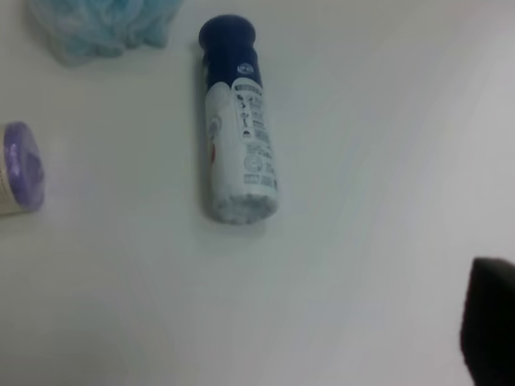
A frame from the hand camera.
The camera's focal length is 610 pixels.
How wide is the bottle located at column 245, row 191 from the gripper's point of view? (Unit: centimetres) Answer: 4.4
